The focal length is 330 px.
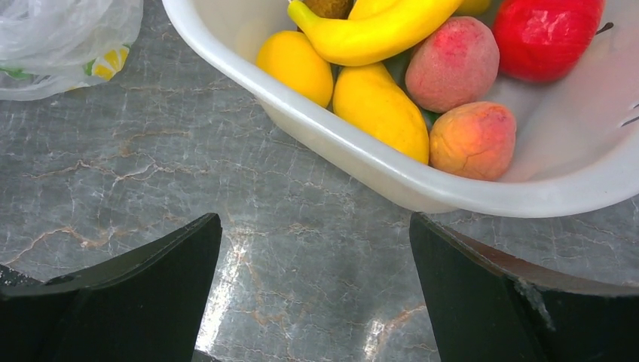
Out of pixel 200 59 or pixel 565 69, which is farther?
pixel 200 59

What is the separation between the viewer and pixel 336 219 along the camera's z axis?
0.28 meters

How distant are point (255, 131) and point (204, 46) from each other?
0.15 metres

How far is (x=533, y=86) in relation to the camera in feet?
0.93

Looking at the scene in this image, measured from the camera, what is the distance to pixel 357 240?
27.6cm

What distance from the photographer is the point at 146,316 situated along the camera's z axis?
85 millimetres

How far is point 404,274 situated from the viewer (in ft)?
0.87

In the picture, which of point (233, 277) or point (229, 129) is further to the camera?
point (229, 129)

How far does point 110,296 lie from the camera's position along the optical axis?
0.07 meters

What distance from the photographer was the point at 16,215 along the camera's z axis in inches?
12.20

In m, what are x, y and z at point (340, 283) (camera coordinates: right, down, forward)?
(0.019, 0.083, 0.268)

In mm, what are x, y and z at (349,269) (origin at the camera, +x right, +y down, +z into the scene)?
(26, 72, 270)

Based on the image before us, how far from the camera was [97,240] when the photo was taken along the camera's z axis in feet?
0.97

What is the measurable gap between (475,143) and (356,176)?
0.295 ft

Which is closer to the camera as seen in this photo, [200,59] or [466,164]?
[466,164]

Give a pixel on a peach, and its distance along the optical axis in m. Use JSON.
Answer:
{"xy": [473, 139], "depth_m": 0.224}

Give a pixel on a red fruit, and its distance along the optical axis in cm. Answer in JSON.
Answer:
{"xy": [542, 34], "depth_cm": 23.9}

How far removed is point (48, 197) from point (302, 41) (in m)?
0.28
